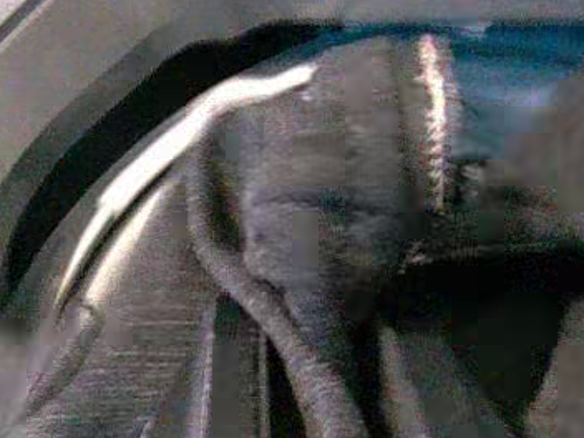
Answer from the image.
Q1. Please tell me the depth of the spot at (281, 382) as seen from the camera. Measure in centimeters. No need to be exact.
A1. 8 centimeters

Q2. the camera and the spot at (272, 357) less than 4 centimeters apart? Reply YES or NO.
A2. NO

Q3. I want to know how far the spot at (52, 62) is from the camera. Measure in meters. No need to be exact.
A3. 0.42 meters

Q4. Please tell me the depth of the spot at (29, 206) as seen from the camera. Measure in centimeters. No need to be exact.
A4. 42 centimeters

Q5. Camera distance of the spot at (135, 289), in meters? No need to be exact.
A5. 0.11 meters

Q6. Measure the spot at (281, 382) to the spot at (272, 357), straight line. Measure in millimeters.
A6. 3 millimeters

